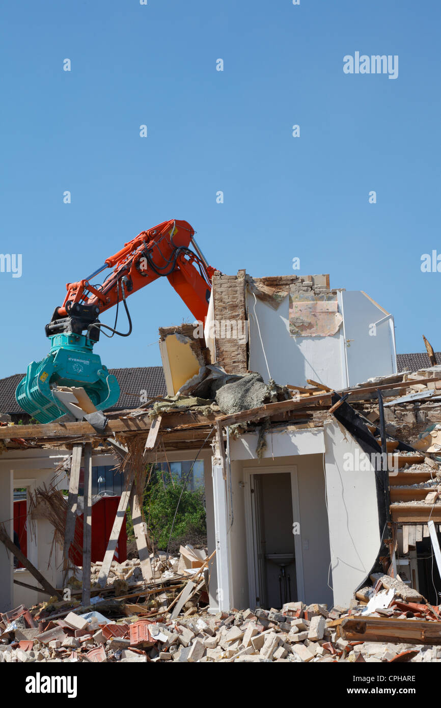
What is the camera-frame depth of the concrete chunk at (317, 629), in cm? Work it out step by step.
Opposite edges: (319, 615), (314, 641)
True span across the line of sight ≈ 31.8 cm
Span in the image = √((319 - 314)² + (641 - 615)²) = 26 px
Focal length ≈ 640 px
Distance from the camera = focal length × true span / span in the image = 640 × 31.8 / 26 = 782.8 cm
